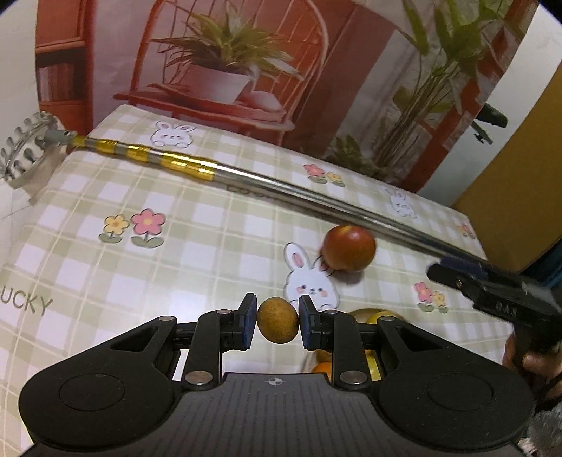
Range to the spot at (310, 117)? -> 61.2 cm
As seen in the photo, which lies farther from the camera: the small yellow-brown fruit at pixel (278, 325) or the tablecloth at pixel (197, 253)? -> the tablecloth
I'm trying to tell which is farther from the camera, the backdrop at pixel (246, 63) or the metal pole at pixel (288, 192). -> the backdrop
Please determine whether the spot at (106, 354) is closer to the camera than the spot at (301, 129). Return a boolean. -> true
